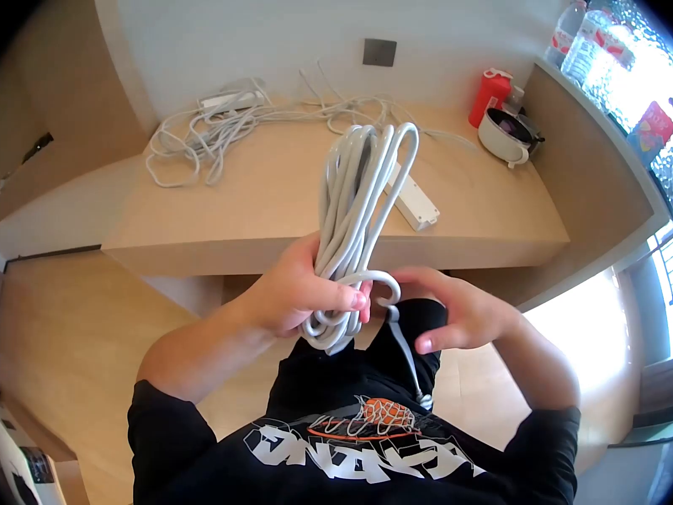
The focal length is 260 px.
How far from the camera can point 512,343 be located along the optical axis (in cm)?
23.5

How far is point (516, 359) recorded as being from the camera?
0.798 ft

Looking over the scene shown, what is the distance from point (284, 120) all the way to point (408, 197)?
1.206ft

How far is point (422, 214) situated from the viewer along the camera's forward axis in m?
0.43

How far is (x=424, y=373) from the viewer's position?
0.52 m

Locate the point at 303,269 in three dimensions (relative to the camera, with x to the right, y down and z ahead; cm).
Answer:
(-2.8, 1.4, 21.6)

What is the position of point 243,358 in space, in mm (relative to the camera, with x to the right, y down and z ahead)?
(-95, 107, 236)

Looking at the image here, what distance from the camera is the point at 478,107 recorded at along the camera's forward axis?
602 millimetres

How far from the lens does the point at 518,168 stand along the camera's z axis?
56.9 centimetres

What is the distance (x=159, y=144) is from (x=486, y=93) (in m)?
0.88

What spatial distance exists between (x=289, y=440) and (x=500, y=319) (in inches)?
10.51

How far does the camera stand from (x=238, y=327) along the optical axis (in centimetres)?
21.0

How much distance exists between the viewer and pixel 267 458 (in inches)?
7.54

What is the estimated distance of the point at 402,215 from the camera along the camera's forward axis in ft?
1.48

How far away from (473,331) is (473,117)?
71.1cm

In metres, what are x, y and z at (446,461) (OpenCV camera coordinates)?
(0.120, 0.223, 0.191)
